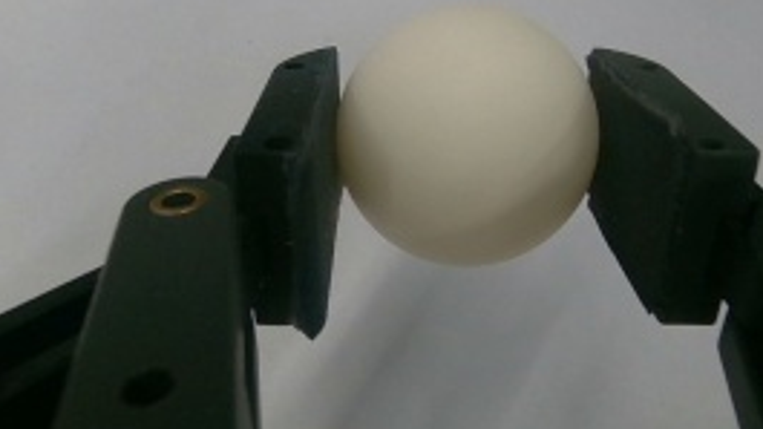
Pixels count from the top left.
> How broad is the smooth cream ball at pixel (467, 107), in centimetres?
4.3 cm.
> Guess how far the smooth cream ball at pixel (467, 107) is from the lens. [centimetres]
9.6 cm.
